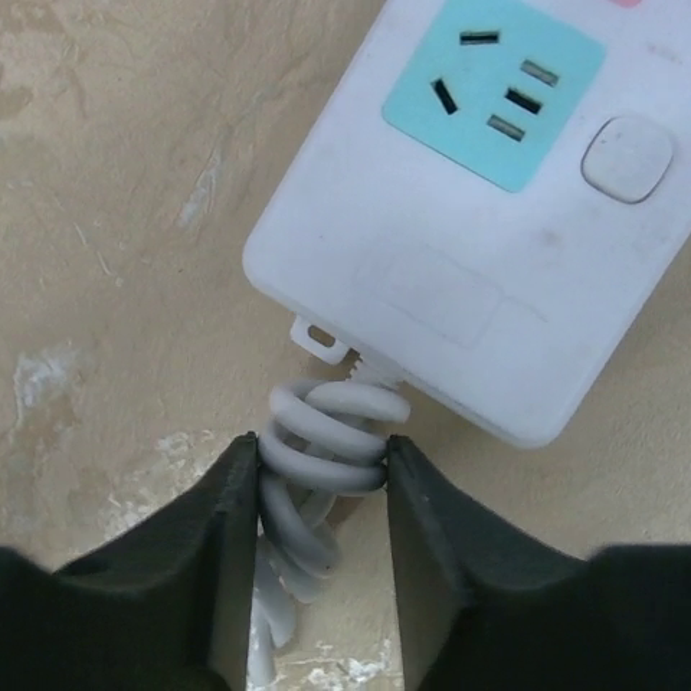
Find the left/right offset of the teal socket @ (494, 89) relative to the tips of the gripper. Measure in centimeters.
right 3.5

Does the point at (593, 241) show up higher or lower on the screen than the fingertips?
higher

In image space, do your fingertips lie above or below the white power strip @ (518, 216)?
below

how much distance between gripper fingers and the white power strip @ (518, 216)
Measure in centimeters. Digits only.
7.0

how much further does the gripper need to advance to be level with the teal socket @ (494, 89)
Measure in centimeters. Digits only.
4.3

